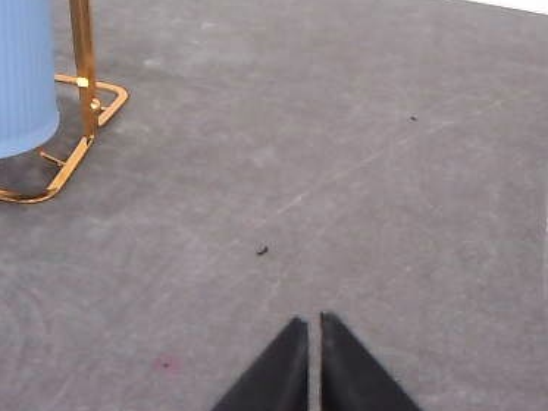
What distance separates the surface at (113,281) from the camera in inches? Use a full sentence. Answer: Looking through the camera, the surface at (113,281) is about 11.4 inches away.
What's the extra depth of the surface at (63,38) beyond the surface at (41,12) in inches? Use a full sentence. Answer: The camera's distance to the surface at (63,38) is greater than its distance to the surface at (41,12) by 7.9 inches.
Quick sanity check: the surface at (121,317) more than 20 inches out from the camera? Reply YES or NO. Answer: NO
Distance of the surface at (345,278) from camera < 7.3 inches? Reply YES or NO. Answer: NO
